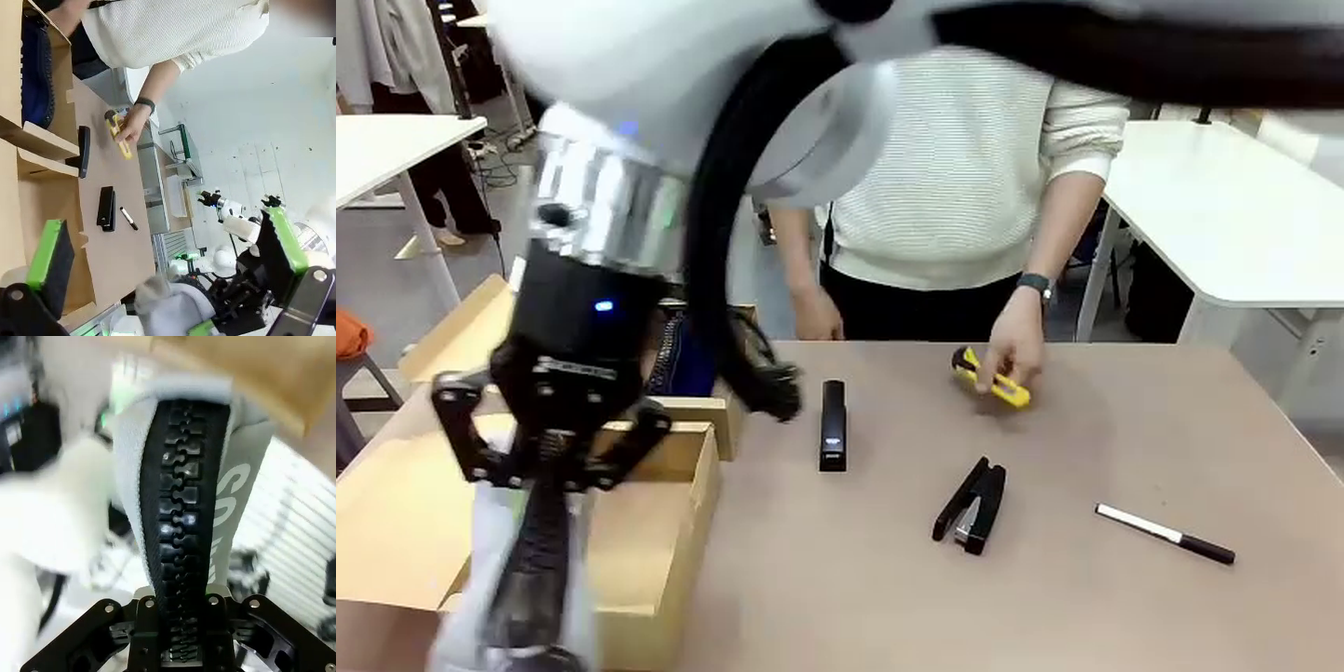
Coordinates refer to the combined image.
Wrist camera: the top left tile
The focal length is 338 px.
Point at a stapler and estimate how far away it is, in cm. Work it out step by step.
Pixel: (105, 209)
Edges: (105, 231), (107, 186)
Size in pixels = √((107 - 105)² + (231 - 186)²) = 45 px
True size ≈ 12.1 cm
Depth = focal length · true size / size in pixels = 338 · 12.1 / 45 = 90.9 cm
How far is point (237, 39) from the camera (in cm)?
93.6
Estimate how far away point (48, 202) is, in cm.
58.4
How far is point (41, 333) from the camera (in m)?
0.077
